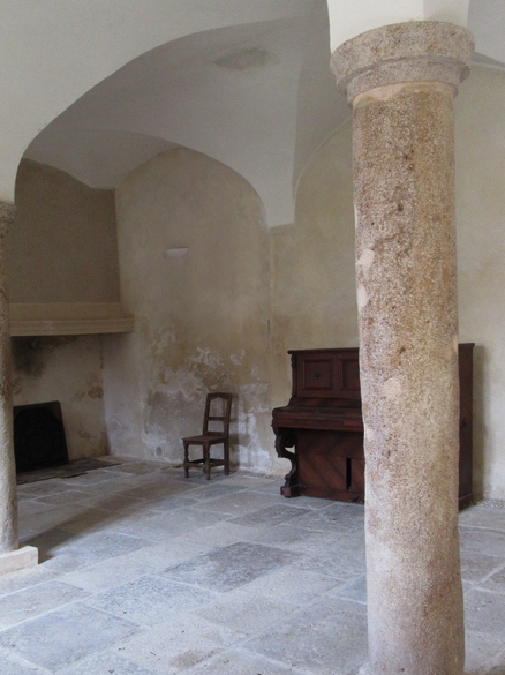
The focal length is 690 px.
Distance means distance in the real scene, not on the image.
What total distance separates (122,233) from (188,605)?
6001 mm

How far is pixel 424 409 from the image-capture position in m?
2.33

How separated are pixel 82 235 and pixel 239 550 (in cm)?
517

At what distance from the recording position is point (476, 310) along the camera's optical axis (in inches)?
233

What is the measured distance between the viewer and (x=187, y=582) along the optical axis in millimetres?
4228

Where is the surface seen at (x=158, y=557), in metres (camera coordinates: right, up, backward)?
(-0.63, -1.48, -4.73)

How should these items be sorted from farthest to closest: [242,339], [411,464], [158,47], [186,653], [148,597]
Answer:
[242,339] → [158,47] → [148,597] → [186,653] → [411,464]

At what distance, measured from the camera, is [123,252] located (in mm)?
8971

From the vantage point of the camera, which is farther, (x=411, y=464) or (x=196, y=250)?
(x=196, y=250)

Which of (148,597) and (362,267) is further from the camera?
(148,597)

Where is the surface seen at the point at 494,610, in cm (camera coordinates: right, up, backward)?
(123, -140, -361)

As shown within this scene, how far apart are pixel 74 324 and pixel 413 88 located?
21.2 ft

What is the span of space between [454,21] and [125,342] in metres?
7.07

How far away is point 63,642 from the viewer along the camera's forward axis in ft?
11.3

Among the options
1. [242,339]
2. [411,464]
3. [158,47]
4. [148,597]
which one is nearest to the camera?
[411,464]

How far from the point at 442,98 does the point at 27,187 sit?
22.2 feet

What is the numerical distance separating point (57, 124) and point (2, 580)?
15.1 ft

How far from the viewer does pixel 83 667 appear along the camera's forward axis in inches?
125

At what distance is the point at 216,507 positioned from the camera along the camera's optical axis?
607cm

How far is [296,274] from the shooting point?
7.16m

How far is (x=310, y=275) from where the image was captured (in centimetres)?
706

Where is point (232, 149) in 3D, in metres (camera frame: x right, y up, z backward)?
(-0.21, 1.93, -7.07)

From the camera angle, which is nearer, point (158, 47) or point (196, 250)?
point (158, 47)
